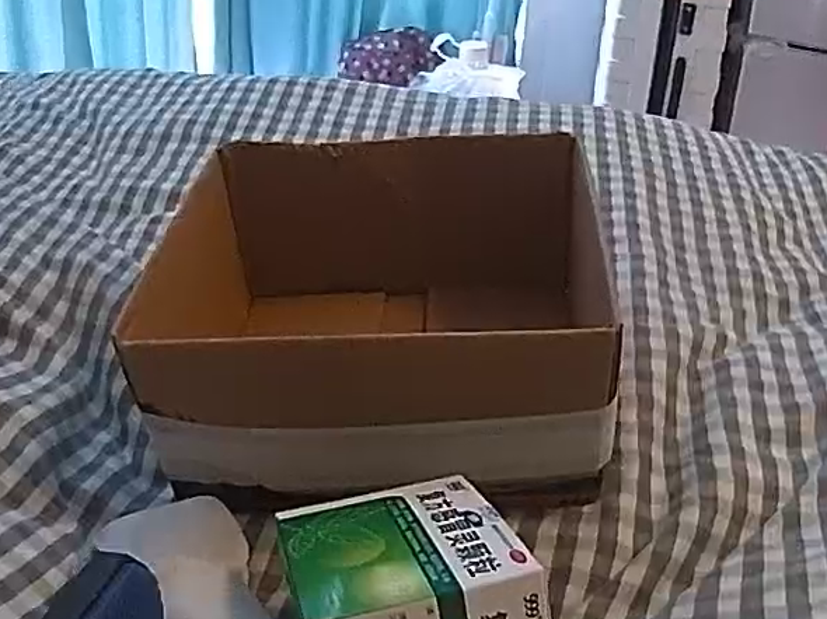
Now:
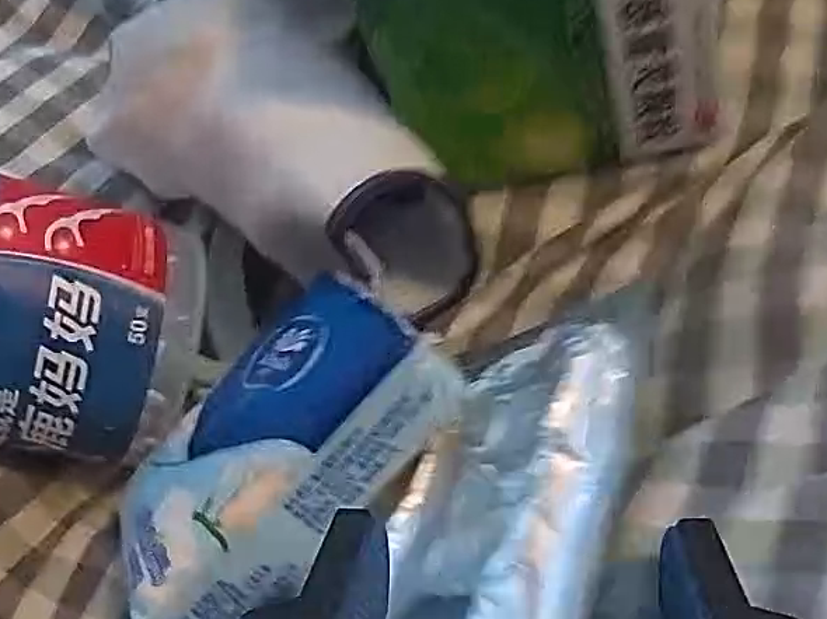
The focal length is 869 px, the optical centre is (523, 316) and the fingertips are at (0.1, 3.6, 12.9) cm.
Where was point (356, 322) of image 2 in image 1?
out of view
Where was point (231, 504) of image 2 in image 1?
out of view
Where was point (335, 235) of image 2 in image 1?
out of view
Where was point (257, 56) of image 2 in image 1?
[194, 579]
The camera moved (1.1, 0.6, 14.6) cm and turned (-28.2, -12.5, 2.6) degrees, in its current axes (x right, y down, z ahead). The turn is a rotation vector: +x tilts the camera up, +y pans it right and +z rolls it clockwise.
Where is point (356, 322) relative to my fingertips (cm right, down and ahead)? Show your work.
In image 1: out of view, so can't triangulate
Depth by eye: about 16.0 cm
Right of the camera = (x - centre x) * depth / focal length = (356 - 523) * 16.0 / 869 = -3.1 cm
Down from the camera = (y - centre y) * depth / focal length = (322 - 316) * 16.0 / 869 = 0.1 cm
Offset = (right, down, depth) - fingertips = (-3.1, 0.1, 16.0) - (0.1, 3.6, 12.9) = (-3.2, -3.5, 3.1) cm
Between the fingers? no
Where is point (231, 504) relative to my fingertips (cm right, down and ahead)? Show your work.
In image 1: out of view, so can't triangulate
Depth by eye: about 14.2 cm
Right of the camera: about -5.1 cm
Down from the camera: about 3.3 cm
Offset = (right, down, depth) - fingertips = (-5.1, 3.3, 14.2) - (0.1, 3.6, 12.9) = (-5.2, -0.3, 1.3) cm
Between the fingers? no
